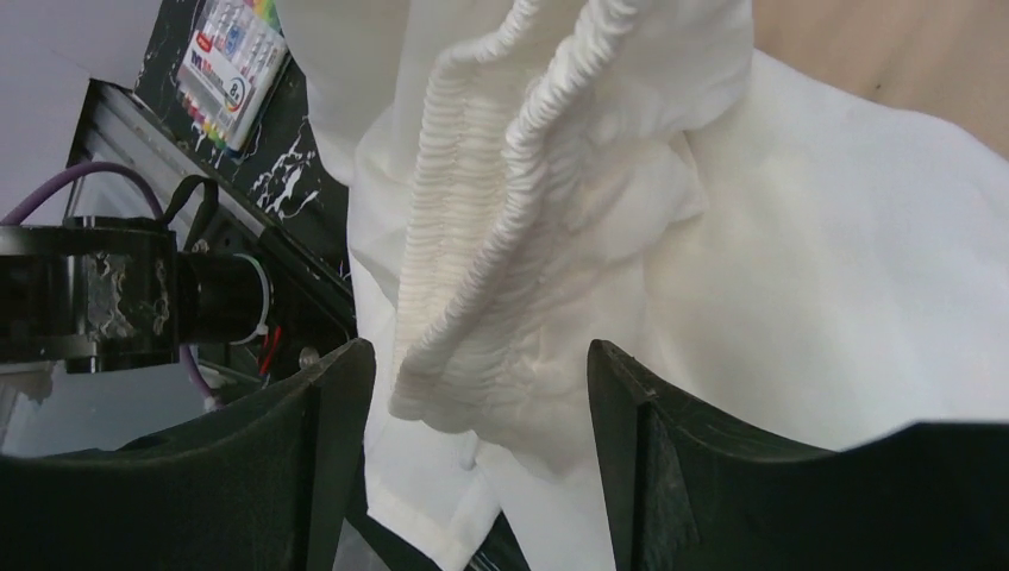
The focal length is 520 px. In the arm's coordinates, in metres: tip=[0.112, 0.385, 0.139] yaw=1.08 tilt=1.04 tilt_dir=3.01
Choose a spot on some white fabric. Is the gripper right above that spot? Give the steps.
White fabric: at (810, 303)
Where the gripper would land: (509, 349)
Offset right in the image ≈ 0.084 m
Offset up in the image ≈ 0.014 m
Image right, in the arm's axes = (cos(yaw), sin(yaw)) = (cos(1.08), sin(1.08)) = (0.471, 0.882)
Image up, in the arm's axes = (-sin(yaw), cos(yaw)) = (-0.882, 0.471)
Move = offset right * image right + offset up * image up = 0.084 * (0.471, 0.882) + 0.014 * (-0.882, 0.471) = (0.027, 0.081) m
New position = tip + move = (0.112, 0.385) + (0.027, 0.081) = (0.139, 0.466) m
Distance to move = sqrt(0.027^2 + 0.081^2) = 0.085 m
Lined up (within 0.02 m)? 0.085 >= 0.02, so no
